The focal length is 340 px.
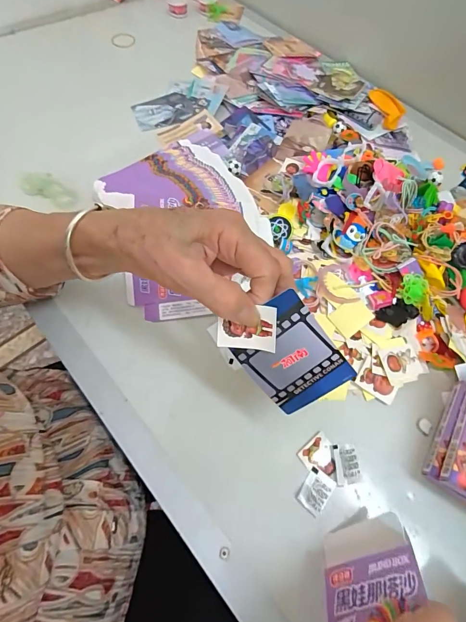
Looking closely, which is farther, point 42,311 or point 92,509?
point 42,311

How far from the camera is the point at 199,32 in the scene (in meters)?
0.61

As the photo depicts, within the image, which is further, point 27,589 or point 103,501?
point 103,501

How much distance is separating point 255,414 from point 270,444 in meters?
0.03

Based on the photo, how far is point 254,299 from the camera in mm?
222

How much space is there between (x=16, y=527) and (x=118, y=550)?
118mm

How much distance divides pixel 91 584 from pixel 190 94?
0.59 m

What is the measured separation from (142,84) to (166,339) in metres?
0.48

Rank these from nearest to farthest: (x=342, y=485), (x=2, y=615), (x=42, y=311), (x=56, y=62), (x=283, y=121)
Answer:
(x=2, y=615) → (x=342, y=485) → (x=42, y=311) → (x=283, y=121) → (x=56, y=62)

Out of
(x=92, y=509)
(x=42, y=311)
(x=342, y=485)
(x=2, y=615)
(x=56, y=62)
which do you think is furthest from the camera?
(x=56, y=62)

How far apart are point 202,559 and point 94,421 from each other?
167mm

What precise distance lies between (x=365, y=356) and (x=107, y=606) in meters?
0.31

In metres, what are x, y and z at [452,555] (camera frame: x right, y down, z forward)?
(0.182, 0.197, 0.282)

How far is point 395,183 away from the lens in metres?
0.40

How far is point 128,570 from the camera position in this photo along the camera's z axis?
372 mm

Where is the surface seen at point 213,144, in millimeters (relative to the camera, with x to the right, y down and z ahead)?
(-24, -242, 473)

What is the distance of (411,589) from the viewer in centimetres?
21.6

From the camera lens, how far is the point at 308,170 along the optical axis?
1.397ft

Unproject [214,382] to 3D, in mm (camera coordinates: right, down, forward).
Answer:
(-13, 66, 346)

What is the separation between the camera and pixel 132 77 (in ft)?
1.92

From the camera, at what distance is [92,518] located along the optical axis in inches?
13.00

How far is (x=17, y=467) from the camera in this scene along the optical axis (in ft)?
0.88

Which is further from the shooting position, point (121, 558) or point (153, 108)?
point (153, 108)
